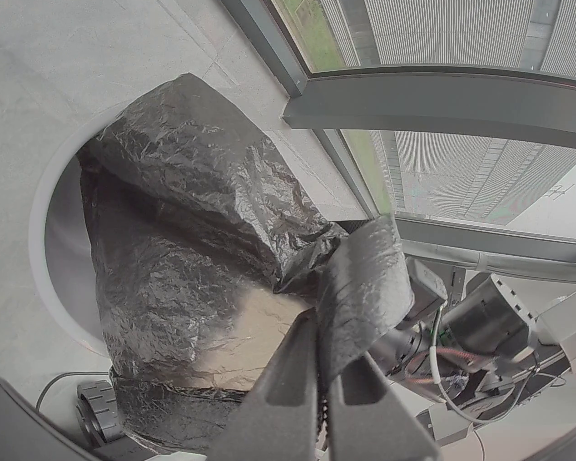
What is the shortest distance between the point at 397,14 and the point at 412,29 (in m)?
0.052

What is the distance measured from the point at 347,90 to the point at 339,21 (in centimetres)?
18.3

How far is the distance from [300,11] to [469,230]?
6.192ft

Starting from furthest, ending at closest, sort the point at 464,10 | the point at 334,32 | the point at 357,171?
1. the point at 357,171
2. the point at 334,32
3. the point at 464,10

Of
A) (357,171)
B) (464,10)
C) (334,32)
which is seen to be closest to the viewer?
(464,10)

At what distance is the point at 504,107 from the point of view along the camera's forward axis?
0.341 metres

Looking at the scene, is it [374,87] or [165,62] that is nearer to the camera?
[165,62]

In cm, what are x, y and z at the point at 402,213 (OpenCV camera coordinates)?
(88.6, -11.4, 170.7)

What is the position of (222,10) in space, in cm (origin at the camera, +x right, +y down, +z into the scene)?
(-16.1, -46.6, 37.3)

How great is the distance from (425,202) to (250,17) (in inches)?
56.50

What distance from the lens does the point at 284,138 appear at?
0.681m

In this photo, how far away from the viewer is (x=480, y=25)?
276 millimetres

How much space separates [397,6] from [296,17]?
25.0cm

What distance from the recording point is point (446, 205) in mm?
1334

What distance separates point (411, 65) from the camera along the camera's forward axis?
46.3 centimetres

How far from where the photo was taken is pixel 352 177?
3.748 ft

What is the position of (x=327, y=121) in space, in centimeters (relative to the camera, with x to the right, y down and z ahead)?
(10.4, -29.6, 59.0)

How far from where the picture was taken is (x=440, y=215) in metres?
1.530

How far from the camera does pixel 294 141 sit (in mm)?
727

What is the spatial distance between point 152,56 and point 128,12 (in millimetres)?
88

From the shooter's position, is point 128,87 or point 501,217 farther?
point 501,217

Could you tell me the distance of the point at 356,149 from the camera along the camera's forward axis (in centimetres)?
102.7

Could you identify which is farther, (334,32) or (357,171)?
(357,171)
